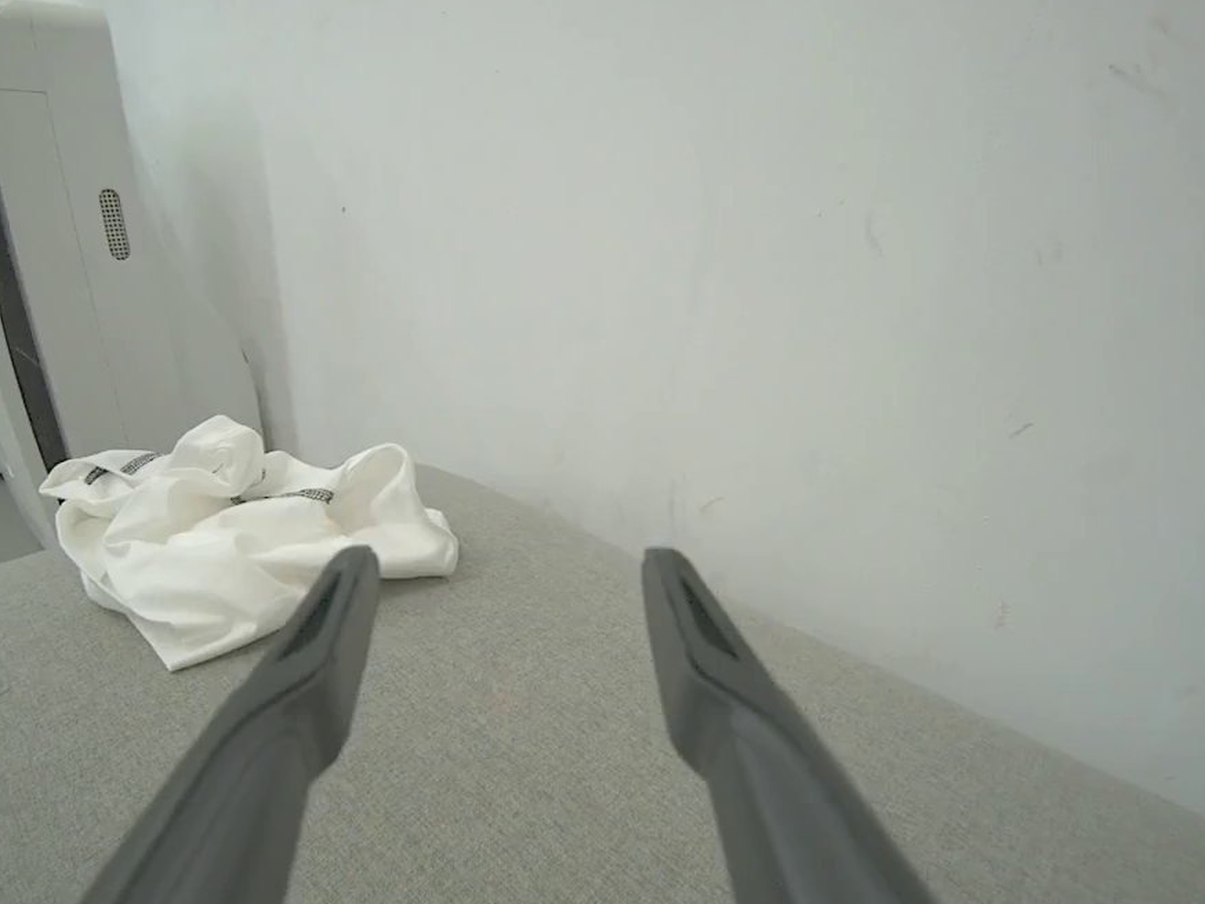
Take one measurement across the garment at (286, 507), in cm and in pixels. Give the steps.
Real size ≈ 19.6 cm
Opposite edges: (81, 579), (412, 463)
Size in the image = √((412 - 81)² + (579 - 463)²) = 351 px
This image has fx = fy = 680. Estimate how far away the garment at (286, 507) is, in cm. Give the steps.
Distance from the camera = focal length · real size / size in the image = 680 · 19.6 / 351 = 38.0 cm
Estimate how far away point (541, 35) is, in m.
0.587
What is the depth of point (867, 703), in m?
0.357
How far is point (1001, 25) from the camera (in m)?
0.368
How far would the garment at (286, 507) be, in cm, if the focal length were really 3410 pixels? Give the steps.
Distance from the camera = focal length · real size / size in the image = 3410 · 19.6 / 351 = 190.4 cm
